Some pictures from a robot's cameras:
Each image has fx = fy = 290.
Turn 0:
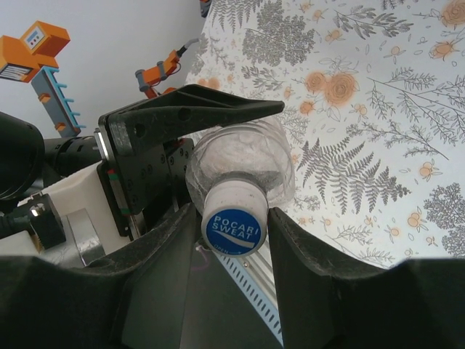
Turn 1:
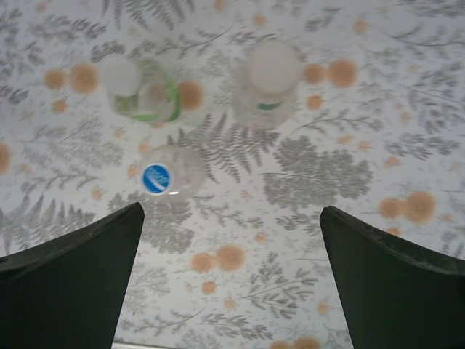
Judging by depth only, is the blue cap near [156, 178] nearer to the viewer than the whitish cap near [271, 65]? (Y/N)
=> N
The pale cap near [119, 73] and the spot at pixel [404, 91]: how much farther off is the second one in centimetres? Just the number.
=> 15.5
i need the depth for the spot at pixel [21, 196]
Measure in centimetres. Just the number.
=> 40.9
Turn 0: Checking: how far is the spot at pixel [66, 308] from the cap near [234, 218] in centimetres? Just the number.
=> 8.6
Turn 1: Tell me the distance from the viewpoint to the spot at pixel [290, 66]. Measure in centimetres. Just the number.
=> 19.6
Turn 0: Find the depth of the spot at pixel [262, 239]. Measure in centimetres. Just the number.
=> 12.7
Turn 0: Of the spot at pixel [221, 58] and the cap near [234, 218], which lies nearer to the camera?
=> cap near [234, 218]
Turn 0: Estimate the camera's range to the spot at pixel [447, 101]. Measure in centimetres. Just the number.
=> 30.7
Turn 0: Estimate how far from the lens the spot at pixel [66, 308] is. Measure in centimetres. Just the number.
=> 4.0
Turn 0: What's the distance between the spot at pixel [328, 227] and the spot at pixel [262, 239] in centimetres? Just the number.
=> 31.2
